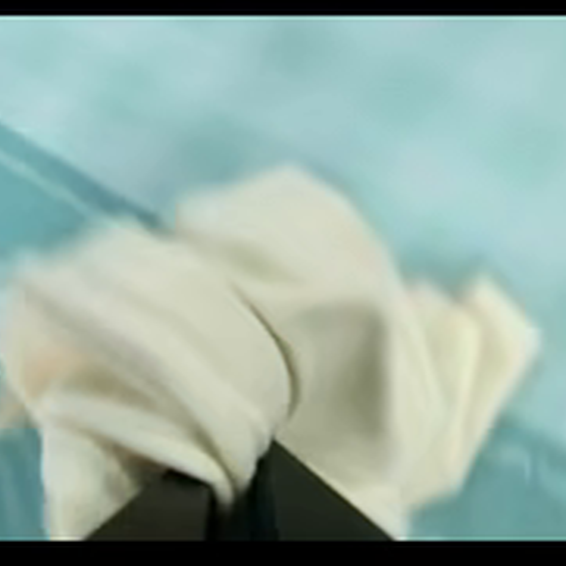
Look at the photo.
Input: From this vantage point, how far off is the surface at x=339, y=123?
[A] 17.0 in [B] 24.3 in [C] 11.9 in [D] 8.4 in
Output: A
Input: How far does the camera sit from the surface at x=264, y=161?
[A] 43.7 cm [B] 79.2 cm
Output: A
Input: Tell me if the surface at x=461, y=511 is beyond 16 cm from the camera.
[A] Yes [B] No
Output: A
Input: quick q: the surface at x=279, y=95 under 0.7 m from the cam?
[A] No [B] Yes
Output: B
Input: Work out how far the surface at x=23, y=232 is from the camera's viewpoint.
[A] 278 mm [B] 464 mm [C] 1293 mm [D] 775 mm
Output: B
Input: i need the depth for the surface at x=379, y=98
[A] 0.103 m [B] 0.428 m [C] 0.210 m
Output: B
